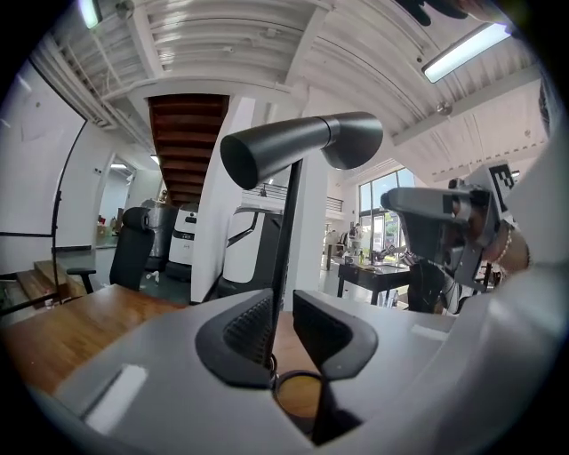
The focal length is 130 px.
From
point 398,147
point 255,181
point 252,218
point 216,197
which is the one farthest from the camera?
point 398,147

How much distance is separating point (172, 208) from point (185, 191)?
711mm

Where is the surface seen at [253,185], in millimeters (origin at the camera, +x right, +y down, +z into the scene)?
(-24, -30, 99)

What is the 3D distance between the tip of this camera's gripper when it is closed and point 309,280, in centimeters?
103.6

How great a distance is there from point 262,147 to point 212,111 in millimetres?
2367

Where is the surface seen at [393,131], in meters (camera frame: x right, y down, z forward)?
(1.823, -1.595, 1.622)

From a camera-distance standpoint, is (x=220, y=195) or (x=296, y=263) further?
(x=220, y=195)

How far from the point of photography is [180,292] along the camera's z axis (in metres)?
1.18

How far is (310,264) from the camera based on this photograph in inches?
41.57

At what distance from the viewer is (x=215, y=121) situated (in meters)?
1.58

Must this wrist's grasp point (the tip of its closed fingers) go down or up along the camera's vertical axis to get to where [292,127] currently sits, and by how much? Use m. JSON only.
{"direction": "up", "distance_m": 0.142}

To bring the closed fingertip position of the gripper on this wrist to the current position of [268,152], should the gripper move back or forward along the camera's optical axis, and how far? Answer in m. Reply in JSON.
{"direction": "back", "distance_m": 0.022}

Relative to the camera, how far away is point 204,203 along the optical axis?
3.480 feet

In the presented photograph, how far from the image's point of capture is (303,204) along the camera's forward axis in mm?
1078

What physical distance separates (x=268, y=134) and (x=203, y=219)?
46.75 inches

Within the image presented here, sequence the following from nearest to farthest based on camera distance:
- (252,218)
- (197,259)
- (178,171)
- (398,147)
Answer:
(197,259)
(252,218)
(398,147)
(178,171)

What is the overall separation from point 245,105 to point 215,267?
7.651ft

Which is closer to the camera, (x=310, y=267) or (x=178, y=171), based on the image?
(x=310, y=267)

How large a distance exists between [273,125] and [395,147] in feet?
9.20

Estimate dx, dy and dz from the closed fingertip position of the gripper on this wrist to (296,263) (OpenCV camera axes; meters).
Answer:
(0.081, 0.258, 0.951)

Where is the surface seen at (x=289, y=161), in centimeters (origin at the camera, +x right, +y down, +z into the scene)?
(0.3, -5.5, 11.0)

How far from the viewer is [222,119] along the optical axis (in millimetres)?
1602

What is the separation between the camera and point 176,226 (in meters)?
1.55

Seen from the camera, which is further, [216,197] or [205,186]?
[216,197]

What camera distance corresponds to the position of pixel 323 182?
113.4cm

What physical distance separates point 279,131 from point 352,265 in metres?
1.44

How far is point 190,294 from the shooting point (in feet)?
3.93
